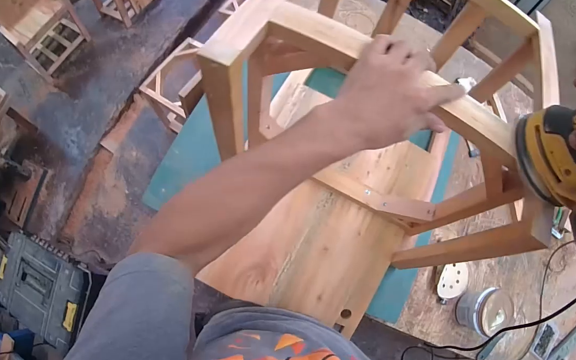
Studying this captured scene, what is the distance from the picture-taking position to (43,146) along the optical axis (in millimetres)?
1605

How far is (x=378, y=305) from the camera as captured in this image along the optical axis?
70.2 cm

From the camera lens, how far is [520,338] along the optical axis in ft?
2.390

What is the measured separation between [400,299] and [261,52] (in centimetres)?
63.1

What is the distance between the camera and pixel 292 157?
290mm

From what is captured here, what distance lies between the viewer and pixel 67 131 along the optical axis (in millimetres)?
1656

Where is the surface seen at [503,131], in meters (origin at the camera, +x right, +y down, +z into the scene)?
(0.252, -0.061, 0.314)

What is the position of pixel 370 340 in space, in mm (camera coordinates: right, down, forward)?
(454, 891, 1593)

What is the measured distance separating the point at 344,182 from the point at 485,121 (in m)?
0.393

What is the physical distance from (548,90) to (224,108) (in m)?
0.478

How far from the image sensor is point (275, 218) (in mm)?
687

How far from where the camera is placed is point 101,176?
1.631 meters

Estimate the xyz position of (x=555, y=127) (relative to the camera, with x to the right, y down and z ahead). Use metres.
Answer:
(0.291, -0.064, 0.260)

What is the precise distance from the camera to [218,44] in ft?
1.004

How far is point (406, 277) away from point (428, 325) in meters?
0.167

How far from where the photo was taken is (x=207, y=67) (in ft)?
1.036
